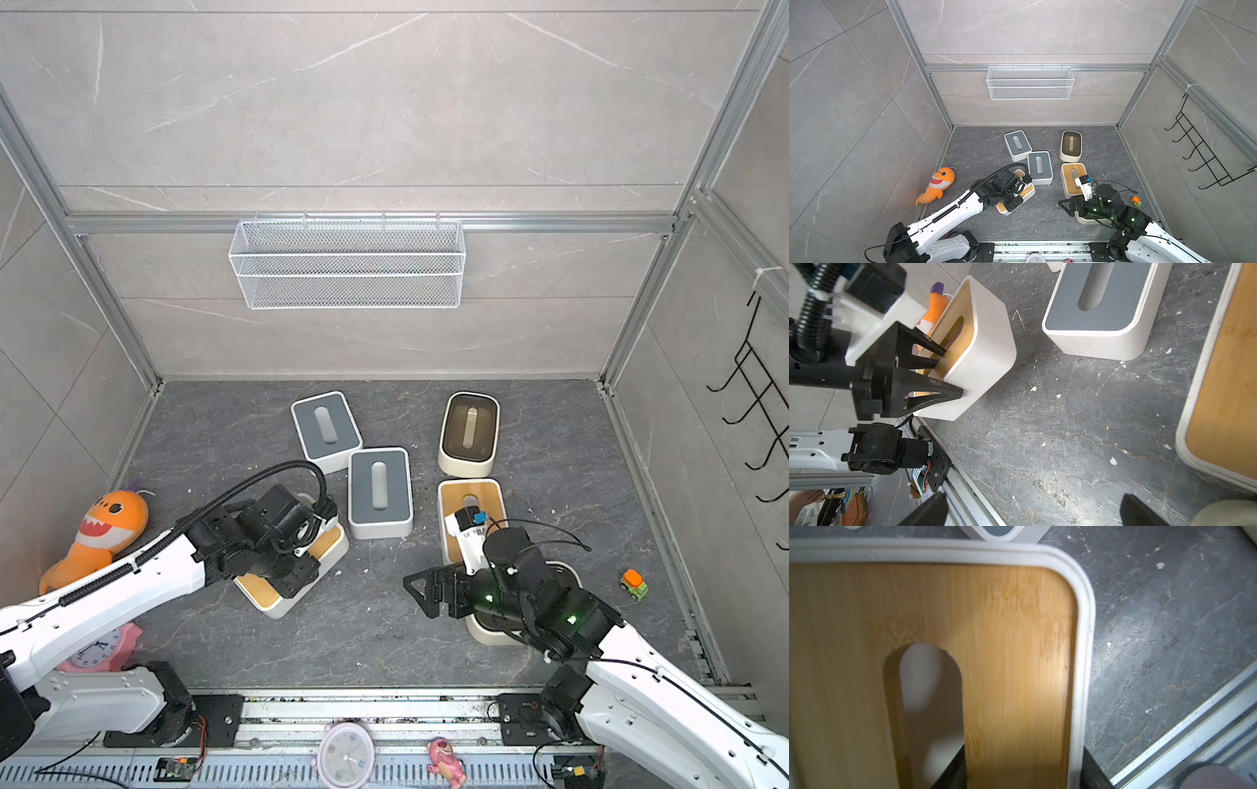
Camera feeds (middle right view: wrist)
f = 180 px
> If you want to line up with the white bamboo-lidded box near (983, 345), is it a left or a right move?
From what I can see, left.
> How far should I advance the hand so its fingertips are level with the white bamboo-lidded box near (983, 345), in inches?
That'd be 5.1 in.
